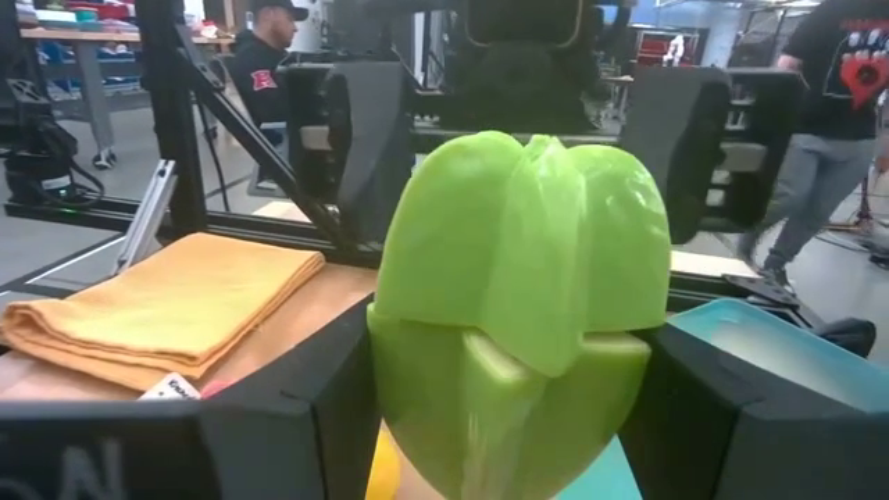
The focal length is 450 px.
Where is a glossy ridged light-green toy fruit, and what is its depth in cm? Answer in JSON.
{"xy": [525, 265], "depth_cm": 7.4}
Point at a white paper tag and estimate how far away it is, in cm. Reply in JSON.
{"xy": [174, 388], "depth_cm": 33.6}
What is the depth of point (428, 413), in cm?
8.4
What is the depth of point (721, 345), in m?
0.410
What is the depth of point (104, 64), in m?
3.689
